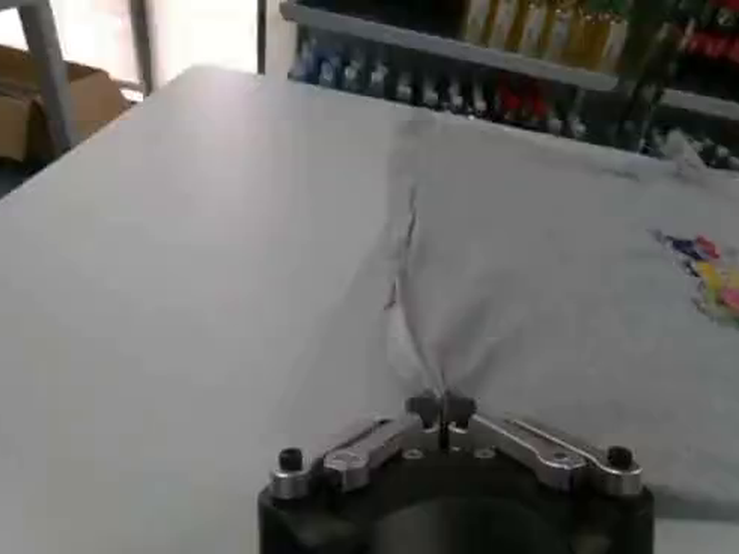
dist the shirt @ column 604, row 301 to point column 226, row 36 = 196 centimetres.
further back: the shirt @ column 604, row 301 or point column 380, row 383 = The shirt @ column 604, row 301.
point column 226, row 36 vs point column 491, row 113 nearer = Point column 491, row 113.
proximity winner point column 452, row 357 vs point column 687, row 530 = Point column 687, row 530.
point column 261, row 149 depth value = 49 centimetres.
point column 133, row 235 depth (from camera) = 35 centimetres.
